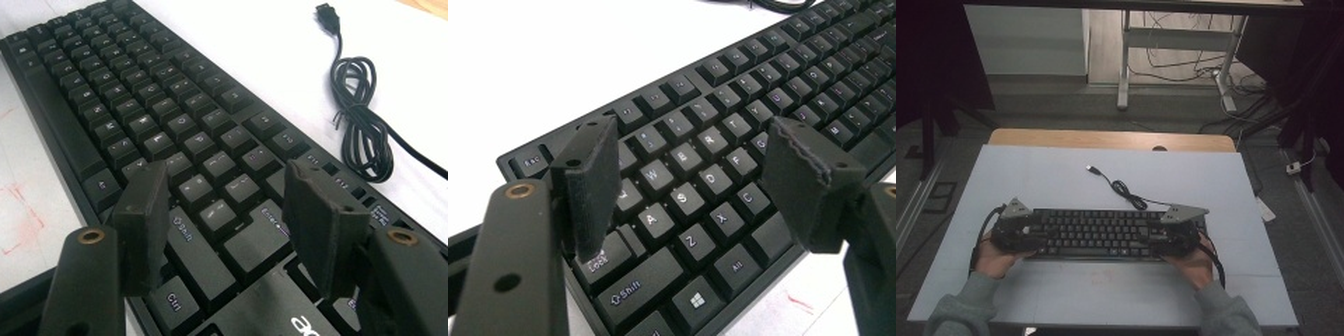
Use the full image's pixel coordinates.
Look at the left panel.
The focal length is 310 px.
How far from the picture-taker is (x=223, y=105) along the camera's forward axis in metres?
0.20

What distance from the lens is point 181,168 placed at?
0.530 feet

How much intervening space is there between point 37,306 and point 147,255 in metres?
0.03

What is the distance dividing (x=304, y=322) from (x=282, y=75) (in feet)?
0.61

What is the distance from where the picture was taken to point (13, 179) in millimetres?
180

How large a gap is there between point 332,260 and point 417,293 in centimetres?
2.2

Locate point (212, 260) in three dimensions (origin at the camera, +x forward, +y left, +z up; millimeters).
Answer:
(134, 5, -40)

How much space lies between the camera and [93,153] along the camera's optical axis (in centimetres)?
17.0

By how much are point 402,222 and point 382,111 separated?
11.7 cm

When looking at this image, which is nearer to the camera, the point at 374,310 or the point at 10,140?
the point at 374,310

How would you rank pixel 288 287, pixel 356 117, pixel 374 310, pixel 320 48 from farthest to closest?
pixel 320 48
pixel 356 117
pixel 288 287
pixel 374 310

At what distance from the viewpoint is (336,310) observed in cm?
12.3

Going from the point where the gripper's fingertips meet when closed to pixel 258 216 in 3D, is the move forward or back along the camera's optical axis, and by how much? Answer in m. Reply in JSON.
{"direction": "forward", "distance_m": 0.033}

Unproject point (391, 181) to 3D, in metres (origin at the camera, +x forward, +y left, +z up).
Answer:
(0.189, -0.099, -0.008)

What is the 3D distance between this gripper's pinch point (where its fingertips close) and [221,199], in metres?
0.04

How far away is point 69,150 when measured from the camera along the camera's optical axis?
0.17 metres

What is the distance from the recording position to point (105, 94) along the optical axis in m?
0.20

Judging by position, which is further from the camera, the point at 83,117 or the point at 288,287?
the point at 83,117

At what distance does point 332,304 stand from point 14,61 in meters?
0.28

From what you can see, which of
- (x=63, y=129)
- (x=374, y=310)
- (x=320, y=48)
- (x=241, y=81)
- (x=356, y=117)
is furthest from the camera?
(x=320, y=48)

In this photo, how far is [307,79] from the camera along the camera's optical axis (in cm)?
24.7

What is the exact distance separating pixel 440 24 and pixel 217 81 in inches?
9.75

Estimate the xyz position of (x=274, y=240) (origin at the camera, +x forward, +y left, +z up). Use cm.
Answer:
(13.9, -2.3, -3.2)

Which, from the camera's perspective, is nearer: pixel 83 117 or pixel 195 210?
pixel 195 210

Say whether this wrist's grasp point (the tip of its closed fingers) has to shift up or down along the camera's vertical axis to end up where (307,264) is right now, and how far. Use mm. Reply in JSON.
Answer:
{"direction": "down", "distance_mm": 21}

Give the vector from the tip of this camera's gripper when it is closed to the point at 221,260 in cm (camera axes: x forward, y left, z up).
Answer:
(2.7, 0.1, -3.6)

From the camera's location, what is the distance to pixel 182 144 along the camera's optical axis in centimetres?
17.4
